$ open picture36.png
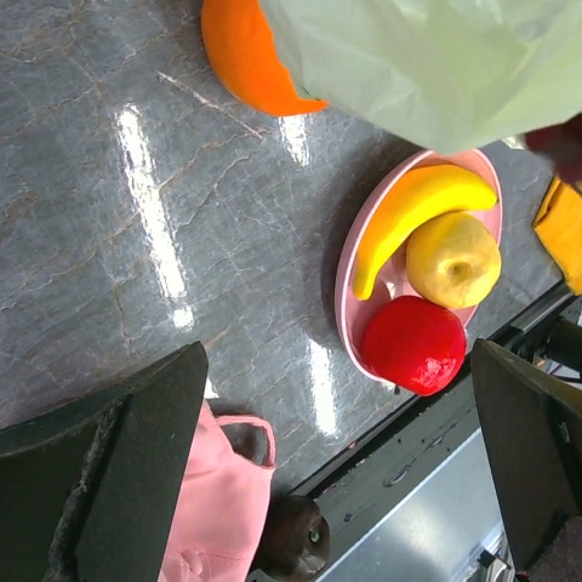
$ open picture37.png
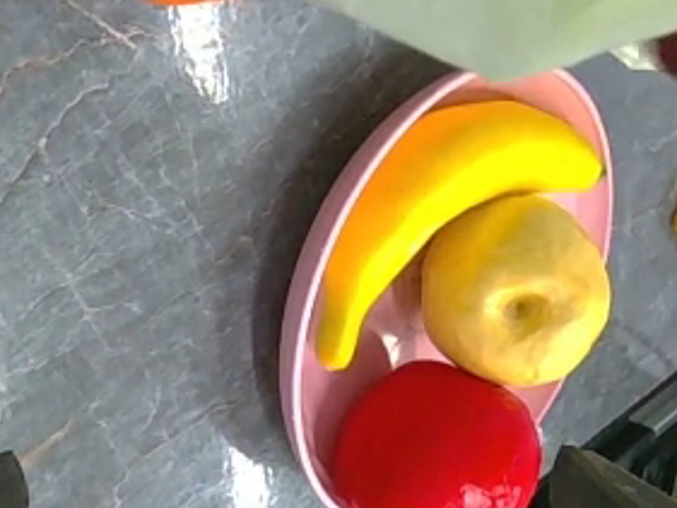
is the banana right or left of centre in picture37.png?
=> right
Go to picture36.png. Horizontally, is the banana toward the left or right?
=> right
